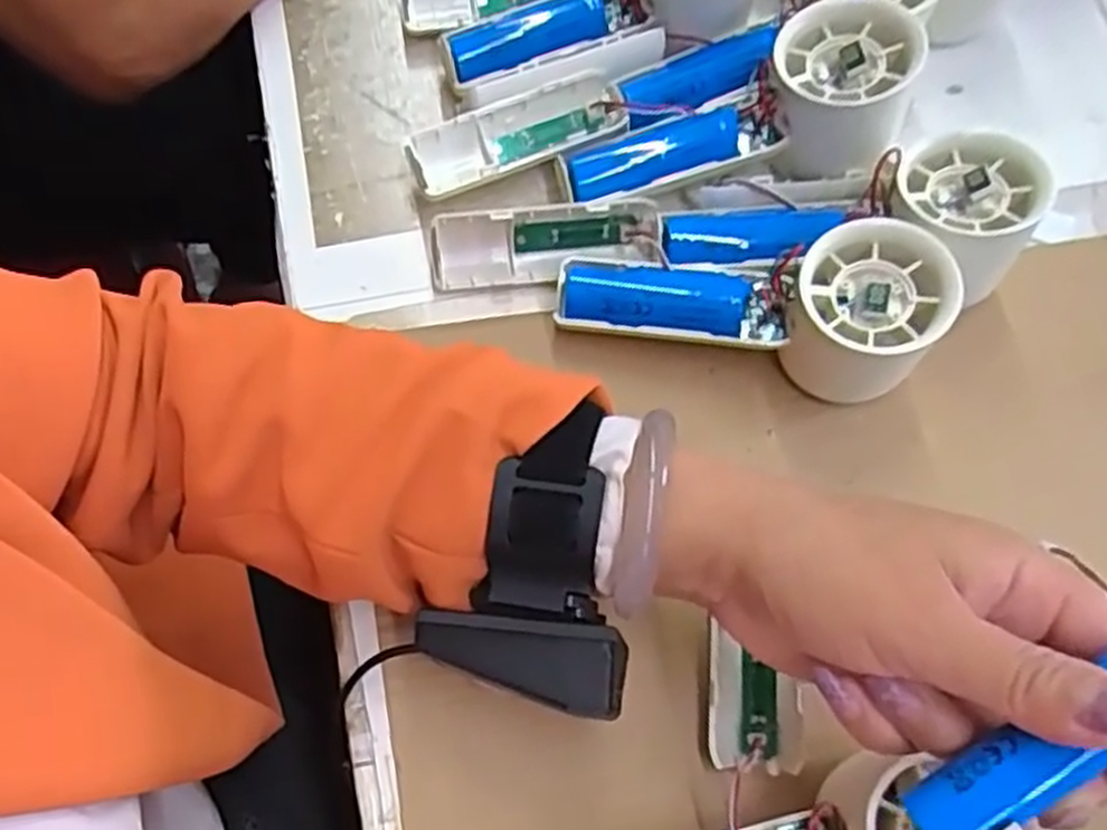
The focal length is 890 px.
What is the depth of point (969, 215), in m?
0.346
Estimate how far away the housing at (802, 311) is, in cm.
36.3
